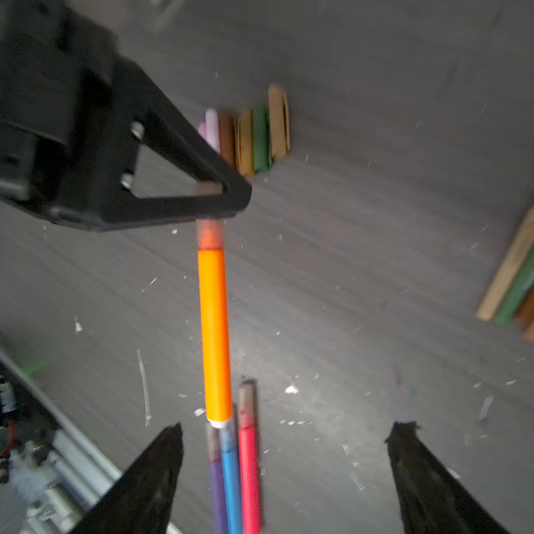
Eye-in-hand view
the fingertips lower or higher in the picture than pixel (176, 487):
higher
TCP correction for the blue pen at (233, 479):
49 millimeters left and 205 millimeters down
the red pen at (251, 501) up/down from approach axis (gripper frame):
215 millimeters down
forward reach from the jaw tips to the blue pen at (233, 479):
108 millimeters
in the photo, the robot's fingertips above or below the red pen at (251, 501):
above
